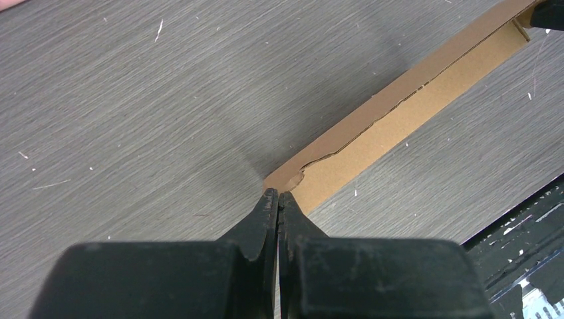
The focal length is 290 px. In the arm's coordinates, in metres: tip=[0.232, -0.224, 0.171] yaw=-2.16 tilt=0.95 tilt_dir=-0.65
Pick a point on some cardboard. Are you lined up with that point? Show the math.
Cardboard: at (326, 165)
Where the gripper would land if it went straight down: (266, 189)
Error right in the picture ≈ 0.030 m
Error up in the picture ≈ 0.016 m
Picture right, in the arm's axes = (cos(yaw), sin(yaw)) = (cos(-2.16), sin(-2.16)) = (-0.556, -0.831)
Picture up, in the arm's axes = (-sin(yaw), cos(yaw)) = (0.831, -0.556)
Move = error right × picture right + error up × picture up = 0.030 × (-0.556, -0.831) + 0.016 × (0.831, -0.556) = (-0.003, -0.034) m
Goal = tip + move = (0.232, -0.224) + (-0.003, -0.034) = (0.229, -0.258) m
Length of the move = √((-0.003)² + (-0.034)²) = 0.034 m
Lined up (within 0.02 m)? 0.034 ≥ 0.02, so no
